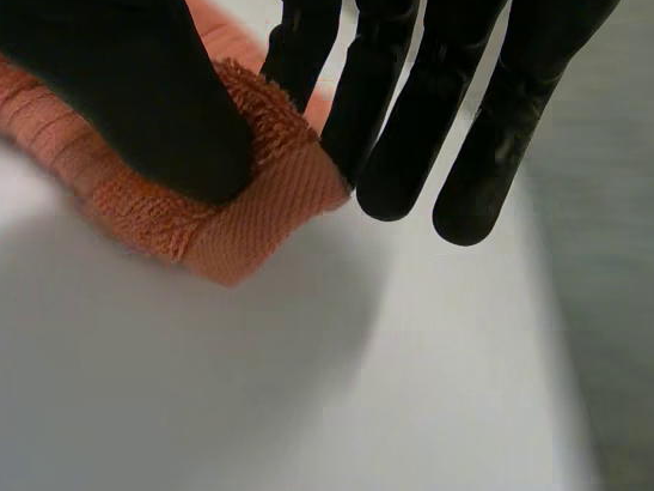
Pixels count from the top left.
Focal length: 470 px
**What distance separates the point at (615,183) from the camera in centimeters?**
53.5 centimeters.

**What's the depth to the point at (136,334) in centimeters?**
15.2 centimeters.

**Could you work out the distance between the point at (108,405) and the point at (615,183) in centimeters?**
57.0 centimeters.

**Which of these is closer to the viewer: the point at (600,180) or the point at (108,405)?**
The point at (108,405).

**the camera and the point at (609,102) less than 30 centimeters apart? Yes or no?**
No.

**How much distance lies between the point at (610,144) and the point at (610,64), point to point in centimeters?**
8.7 centimeters.

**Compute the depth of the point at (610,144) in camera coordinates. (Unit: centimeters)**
52.2 centimeters.

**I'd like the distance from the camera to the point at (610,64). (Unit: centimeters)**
48.5 centimeters.

